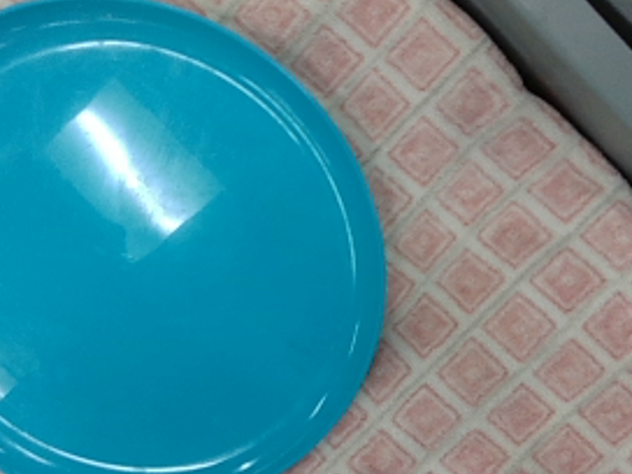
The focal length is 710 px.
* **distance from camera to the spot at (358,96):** 23 centimeters.
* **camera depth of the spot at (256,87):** 23 centimeters.
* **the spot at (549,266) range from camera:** 23 centimeters.
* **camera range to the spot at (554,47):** 20 centimeters.
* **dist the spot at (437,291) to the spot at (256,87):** 9 centimeters.
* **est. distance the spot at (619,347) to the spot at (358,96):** 12 centimeters.
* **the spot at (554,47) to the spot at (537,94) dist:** 3 centimeters.
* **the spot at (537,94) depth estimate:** 23 centimeters.
